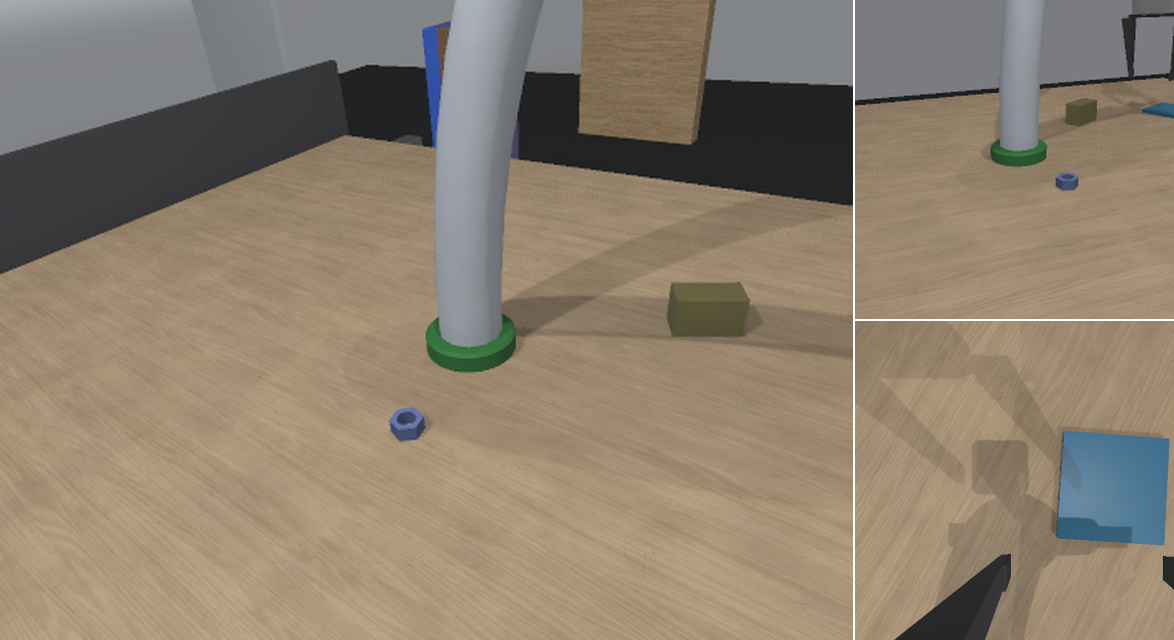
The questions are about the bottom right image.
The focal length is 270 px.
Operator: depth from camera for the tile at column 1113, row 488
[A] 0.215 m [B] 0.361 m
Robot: [A]
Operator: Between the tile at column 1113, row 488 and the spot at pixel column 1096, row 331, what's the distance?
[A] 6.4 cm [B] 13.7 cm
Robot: [B]
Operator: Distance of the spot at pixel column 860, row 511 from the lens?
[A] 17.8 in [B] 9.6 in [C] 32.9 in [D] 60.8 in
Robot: [B]
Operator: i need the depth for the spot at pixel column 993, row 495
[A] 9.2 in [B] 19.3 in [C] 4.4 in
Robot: [A]
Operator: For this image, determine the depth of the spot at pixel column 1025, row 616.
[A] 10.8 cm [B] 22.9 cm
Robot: [B]
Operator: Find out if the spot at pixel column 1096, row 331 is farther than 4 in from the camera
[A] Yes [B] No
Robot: [A]
